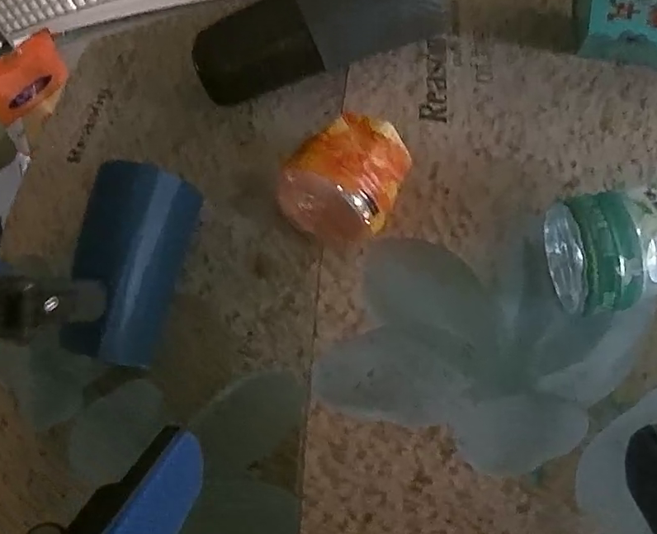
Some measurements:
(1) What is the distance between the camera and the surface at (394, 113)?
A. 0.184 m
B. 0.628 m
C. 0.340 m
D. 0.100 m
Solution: C
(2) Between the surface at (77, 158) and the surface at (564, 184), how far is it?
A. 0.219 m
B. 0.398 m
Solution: B
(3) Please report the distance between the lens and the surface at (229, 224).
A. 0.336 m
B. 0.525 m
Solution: A
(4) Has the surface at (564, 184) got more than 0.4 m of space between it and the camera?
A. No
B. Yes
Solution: A
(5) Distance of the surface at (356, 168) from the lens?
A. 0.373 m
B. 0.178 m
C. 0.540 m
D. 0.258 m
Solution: D
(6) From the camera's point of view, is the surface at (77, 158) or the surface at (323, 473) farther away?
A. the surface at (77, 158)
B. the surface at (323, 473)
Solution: A
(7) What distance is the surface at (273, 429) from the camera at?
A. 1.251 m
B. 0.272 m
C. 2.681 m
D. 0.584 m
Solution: B
